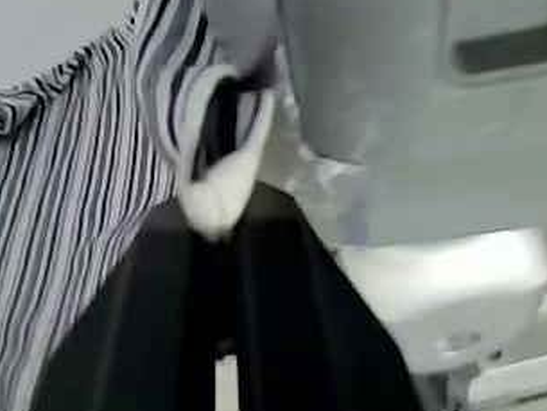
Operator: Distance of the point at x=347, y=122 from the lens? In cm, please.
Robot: I'd say 7.9 cm.
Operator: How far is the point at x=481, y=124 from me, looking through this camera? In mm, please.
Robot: Estimated at 81 mm.
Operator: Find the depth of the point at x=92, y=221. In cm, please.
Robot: Maybe 29.2 cm.
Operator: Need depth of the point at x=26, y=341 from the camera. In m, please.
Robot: It's roughly 0.248 m from the lens.
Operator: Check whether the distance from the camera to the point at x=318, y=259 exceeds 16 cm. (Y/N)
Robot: N.
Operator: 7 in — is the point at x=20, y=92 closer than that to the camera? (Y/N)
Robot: N.
